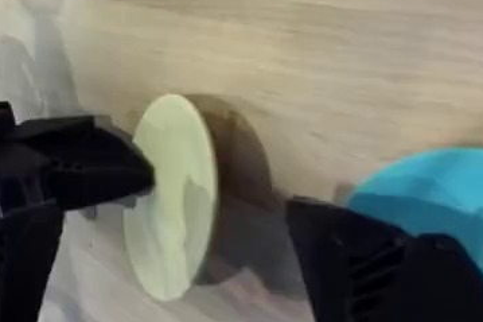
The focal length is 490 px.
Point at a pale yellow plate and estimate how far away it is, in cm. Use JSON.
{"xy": [171, 217], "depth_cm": 28.1}
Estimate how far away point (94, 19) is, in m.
0.347
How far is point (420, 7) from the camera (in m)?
0.201
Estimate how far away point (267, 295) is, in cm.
26.2
